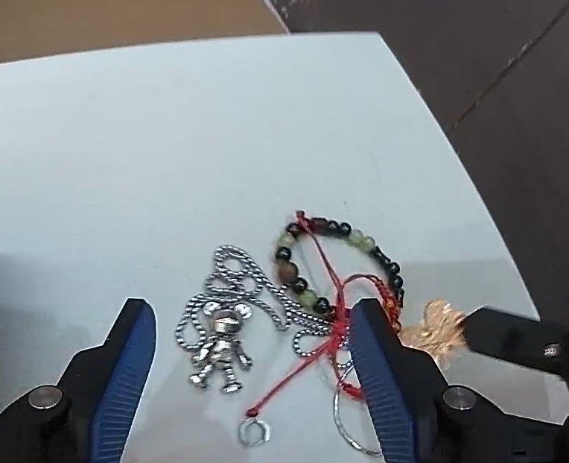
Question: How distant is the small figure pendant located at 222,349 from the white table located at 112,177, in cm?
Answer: About 9.5 centimeters

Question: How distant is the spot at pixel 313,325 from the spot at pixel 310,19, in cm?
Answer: About 85.6 centimeters

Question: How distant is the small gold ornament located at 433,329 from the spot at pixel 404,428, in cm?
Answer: About 11.3 centimeters

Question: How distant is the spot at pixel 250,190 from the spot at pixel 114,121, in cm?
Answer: About 7.9 centimeters

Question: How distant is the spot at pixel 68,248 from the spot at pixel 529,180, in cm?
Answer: About 61.3 centimeters

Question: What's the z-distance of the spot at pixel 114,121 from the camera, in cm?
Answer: About 21.9 centimeters

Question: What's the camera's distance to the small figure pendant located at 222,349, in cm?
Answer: About 19.4 centimeters

